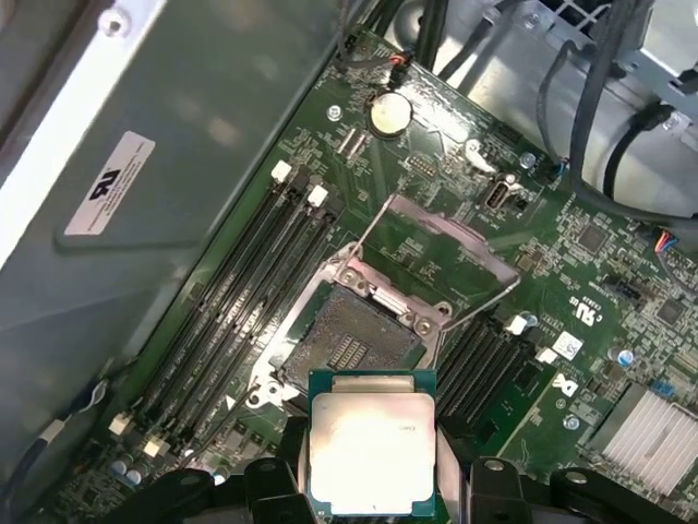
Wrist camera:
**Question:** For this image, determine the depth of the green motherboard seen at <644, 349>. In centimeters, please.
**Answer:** 23.0 cm

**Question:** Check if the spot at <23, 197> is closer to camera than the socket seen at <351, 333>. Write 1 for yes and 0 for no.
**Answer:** 1

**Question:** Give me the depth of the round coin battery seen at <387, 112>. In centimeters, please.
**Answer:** 21.3 cm

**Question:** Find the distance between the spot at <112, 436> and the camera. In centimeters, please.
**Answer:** 23.0 cm

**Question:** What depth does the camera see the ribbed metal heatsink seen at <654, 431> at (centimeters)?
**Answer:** 22.3 cm

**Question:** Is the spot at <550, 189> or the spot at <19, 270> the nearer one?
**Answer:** The spot at <19, 270>

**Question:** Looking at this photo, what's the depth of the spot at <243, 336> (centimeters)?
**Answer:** 22.5 cm

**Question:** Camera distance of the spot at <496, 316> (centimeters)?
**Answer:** 22.2 cm

